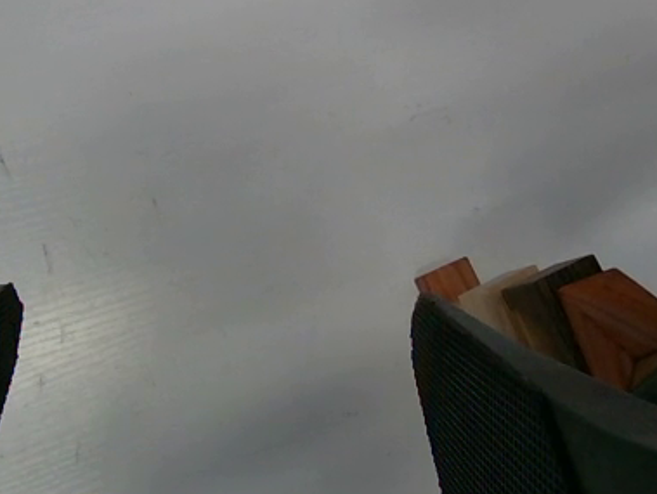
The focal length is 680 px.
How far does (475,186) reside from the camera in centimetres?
41.9

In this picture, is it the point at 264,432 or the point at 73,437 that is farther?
the point at 264,432

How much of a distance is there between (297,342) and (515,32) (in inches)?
9.66

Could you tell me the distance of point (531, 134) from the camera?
0.435 meters

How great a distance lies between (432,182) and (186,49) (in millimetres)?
166

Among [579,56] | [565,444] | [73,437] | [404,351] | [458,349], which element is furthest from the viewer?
[579,56]

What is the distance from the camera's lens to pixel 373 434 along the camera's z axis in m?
0.375

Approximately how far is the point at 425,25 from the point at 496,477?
374 millimetres

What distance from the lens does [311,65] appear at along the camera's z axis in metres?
0.407

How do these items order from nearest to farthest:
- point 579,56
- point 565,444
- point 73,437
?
point 565,444
point 73,437
point 579,56

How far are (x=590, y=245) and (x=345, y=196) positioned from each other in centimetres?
15.3

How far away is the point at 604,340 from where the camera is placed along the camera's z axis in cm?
27.0

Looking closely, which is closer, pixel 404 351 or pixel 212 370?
pixel 212 370

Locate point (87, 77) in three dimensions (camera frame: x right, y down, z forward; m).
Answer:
(-0.138, -0.097, 0.371)

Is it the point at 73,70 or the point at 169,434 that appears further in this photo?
the point at 73,70

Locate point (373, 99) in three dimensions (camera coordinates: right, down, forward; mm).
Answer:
(26, -89, 413)

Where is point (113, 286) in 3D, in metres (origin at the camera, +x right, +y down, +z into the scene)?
(-0.115, 0.022, 0.353)

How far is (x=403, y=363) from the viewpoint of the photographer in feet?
1.268

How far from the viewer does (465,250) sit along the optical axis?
409 mm

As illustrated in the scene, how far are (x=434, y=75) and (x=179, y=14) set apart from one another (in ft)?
0.526

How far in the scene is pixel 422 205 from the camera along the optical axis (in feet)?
1.337

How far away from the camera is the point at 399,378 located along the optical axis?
38.4 cm

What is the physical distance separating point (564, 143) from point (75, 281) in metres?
0.306
